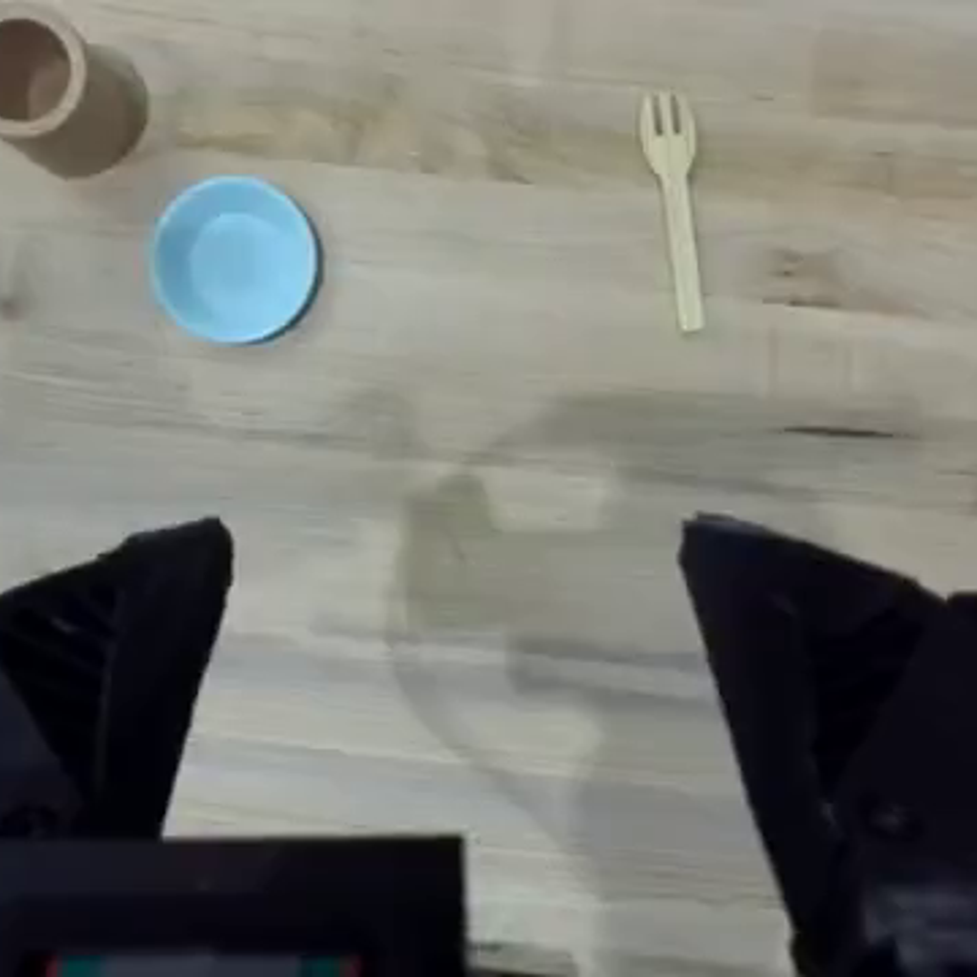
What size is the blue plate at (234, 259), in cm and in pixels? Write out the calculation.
True span: about 8.0 cm
Edges: (150, 260), (318, 260)
Span in the image = 318 - 150 = 168 px
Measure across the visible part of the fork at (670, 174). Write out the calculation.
True span: about 10.4 cm
Edges: (667, 93), (676, 310)
Span in the image = sqrt((676 - 667)^2 + (310 - 93)^2) = 217 px
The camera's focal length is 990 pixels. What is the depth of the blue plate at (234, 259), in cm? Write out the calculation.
Distance from the camera = focal length * true span / span in the image = 990 * 8.0 / 168 = 47.1 cm
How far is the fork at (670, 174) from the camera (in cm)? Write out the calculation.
Distance from the camera = focal length * true span / span in the image = 990 * 10.4 / 217 = 47.4 cm
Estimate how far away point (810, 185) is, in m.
0.48
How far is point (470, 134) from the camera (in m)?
0.48
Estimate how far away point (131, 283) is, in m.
0.48
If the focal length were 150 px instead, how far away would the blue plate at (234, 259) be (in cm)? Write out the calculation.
Distance from the camera = focal length * true span / span in the image = 150 * 8.0 / 168 = 7.1 cm
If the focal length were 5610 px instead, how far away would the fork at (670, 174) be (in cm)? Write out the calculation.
Distance from the camera = focal length * true span / span in the image = 5610 * 10.4 / 217 = 268.9 cm
